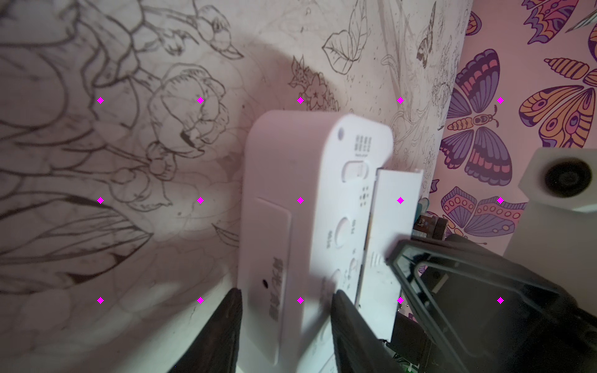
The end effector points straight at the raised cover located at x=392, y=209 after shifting 0.058 metres right and 0.023 metres up.
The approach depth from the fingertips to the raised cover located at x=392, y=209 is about 0.035 metres.
